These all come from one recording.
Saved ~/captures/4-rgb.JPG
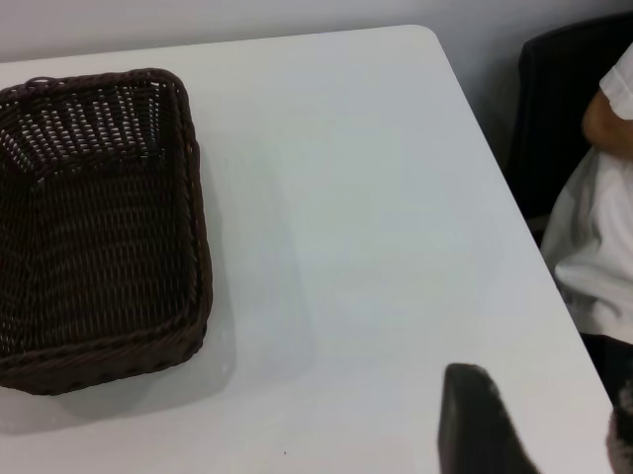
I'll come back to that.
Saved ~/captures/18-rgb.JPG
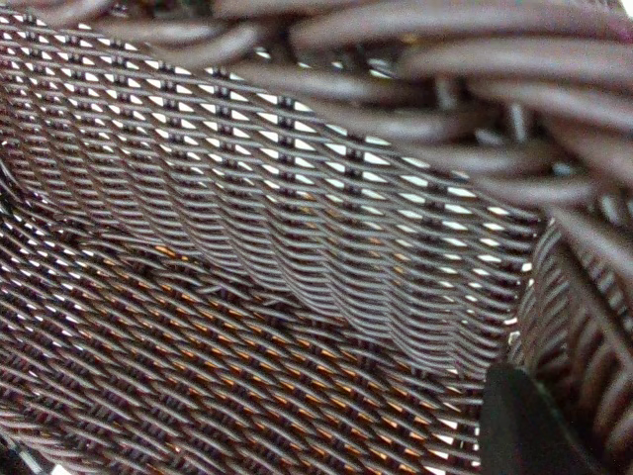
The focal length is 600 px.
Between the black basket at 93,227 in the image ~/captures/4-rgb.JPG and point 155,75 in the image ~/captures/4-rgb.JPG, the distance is sixteen centimetres.
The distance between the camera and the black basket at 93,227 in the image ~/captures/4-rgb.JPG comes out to fifty-seven centimetres.
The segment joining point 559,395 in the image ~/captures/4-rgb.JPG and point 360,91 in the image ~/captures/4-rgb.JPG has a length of thirty-nine centimetres.
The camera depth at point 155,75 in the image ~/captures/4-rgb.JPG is fifty-seven centimetres.
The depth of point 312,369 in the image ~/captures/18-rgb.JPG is twenty-four centimetres.
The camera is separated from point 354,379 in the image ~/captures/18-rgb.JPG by twenty-four centimetres.
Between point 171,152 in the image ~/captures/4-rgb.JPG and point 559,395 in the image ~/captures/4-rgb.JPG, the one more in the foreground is point 559,395 in the image ~/captures/4-rgb.JPG.
